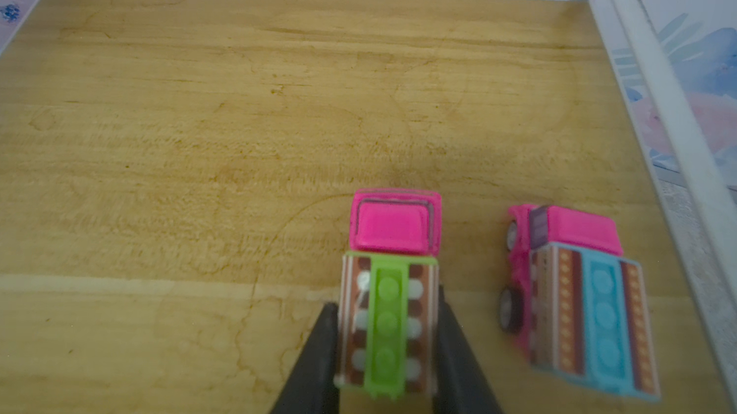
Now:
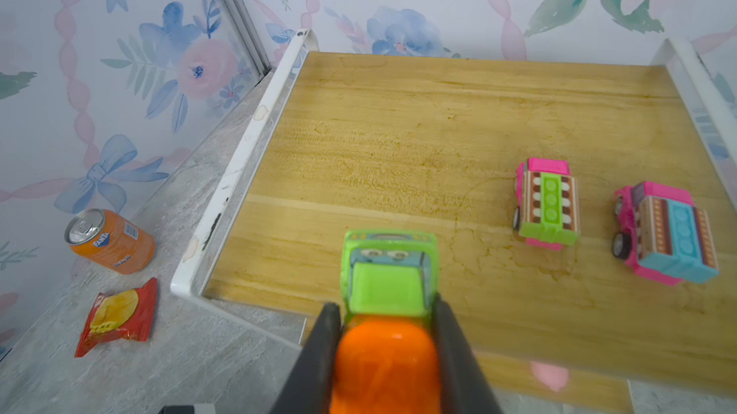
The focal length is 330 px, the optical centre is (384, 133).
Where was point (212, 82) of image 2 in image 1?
hidden
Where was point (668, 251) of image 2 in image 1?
[579, 368]
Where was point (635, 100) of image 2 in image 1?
[548, 54]
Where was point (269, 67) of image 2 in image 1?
hidden
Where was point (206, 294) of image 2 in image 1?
out of view
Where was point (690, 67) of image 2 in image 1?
[623, 4]
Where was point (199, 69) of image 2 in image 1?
[11, 9]
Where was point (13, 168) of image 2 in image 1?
out of view
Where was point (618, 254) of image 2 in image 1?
[506, 326]
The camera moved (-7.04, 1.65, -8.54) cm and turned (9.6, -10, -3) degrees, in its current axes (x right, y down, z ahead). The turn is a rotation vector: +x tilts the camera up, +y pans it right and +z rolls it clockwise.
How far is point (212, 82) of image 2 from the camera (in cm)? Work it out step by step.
Match in image 1: hidden, so can't triangulate
Depth ≈ 75.2 cm
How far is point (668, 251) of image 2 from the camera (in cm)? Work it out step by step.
Match in image 1: (579, 368)
Lens distortion: small, but non-square pixels can throw off triangulation
Depth ≈ 14.3 cm
